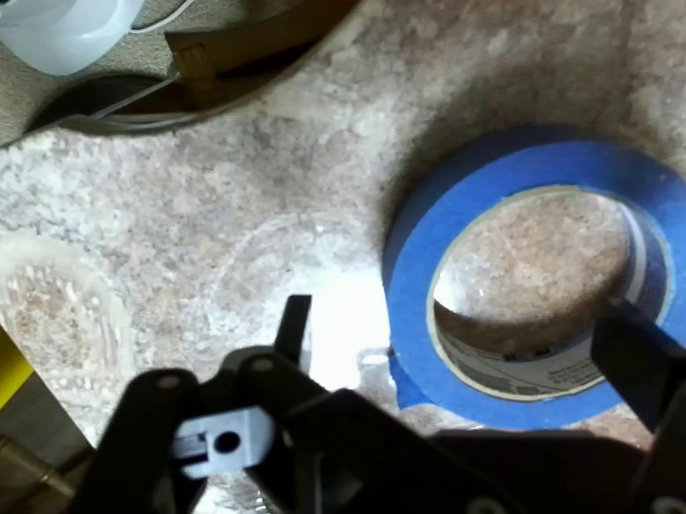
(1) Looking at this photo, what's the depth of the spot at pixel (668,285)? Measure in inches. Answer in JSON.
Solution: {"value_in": 6.7}
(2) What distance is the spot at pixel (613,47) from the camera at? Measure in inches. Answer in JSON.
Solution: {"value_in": 6.5}
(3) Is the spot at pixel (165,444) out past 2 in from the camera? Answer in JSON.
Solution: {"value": true}
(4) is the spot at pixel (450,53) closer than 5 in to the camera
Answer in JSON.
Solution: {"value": false}
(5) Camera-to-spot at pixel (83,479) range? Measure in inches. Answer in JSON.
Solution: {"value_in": 3.3}
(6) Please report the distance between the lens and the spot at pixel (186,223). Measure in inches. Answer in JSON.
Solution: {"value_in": 7.6}
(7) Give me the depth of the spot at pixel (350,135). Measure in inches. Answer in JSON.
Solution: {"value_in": 7.1}
